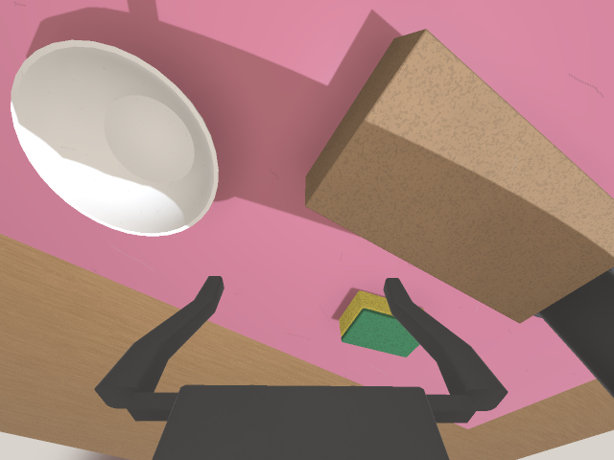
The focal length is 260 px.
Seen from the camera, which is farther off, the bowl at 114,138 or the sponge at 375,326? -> I think the sponge.
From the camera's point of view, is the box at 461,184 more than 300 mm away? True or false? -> false
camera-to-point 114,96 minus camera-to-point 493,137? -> That's about 35 mm.
